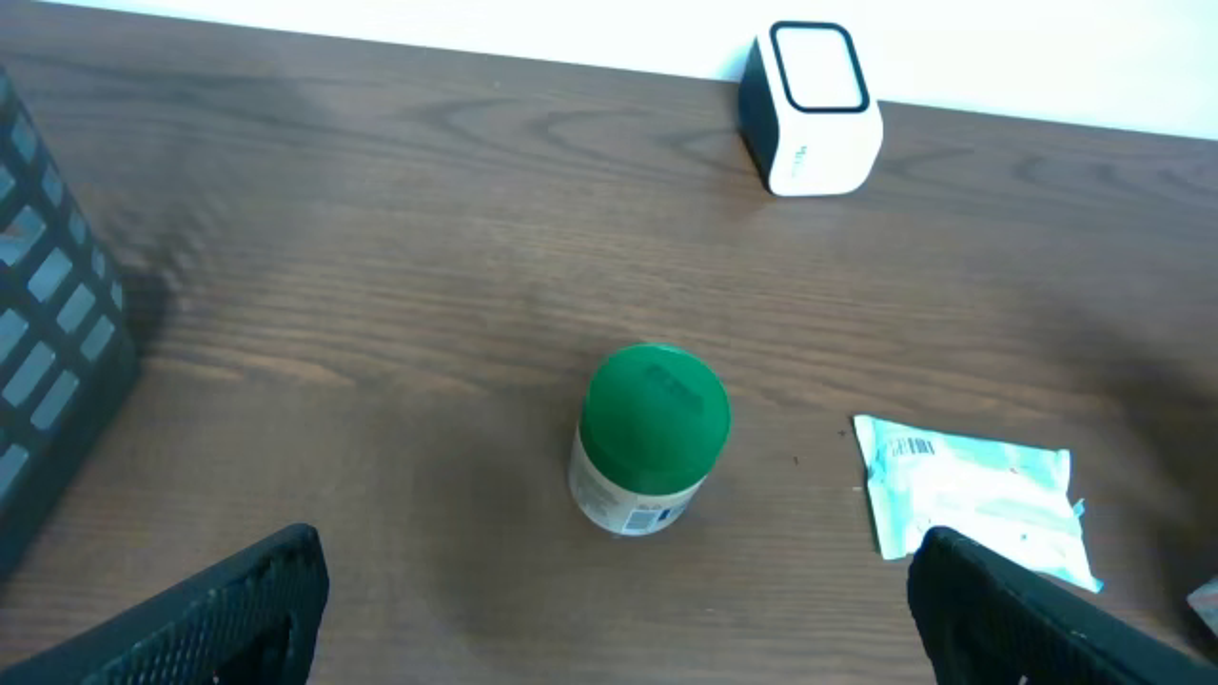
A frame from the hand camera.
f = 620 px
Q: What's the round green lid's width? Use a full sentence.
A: Side to side, the width of the round green lid is about 2.5 in.
